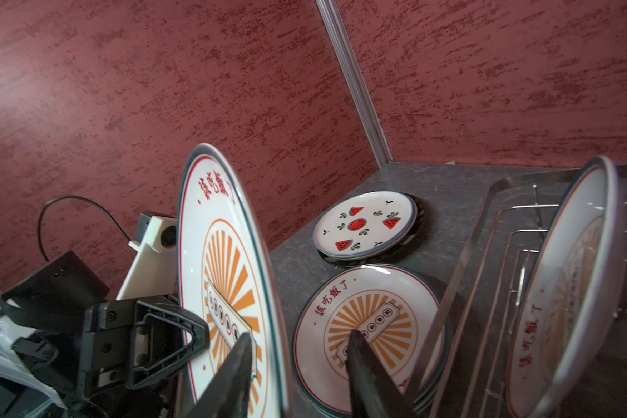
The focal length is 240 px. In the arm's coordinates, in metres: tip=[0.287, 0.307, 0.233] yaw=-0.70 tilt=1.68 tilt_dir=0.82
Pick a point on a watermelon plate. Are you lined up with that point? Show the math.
Watermelon plate: pixel (362, 222)
Going straight down, the gripper lands at: (294, 346)
Gap right in the picture ≈ 0.065 m
Gap up in the picture ≈ 0.390 m
Picture right, in the arm's axes = (cos(yaw), sin(yaw)) = (cos(-0.70), sin(-0.70)) = (0.765, -0.644)
Picture up, in the arm's axes = (-sin(yaw), cos(yaw)) = (0.644, 0.765)
Move = gap right × picture right + gap up × picture up = 0.065 × (0.765, -0.644) + 0.390 × (0.644, 0.765) = (0.301, 0.256) m
New position = tip + move = (0.287, 0.307) + (0.301, 0.256) = (0.588, 0.563) m
Length of the move = √(0.301² + 0.256²) = 0.395 m
Lined up (within 0.02 m)? 0.395 ≥ 0.02, so no
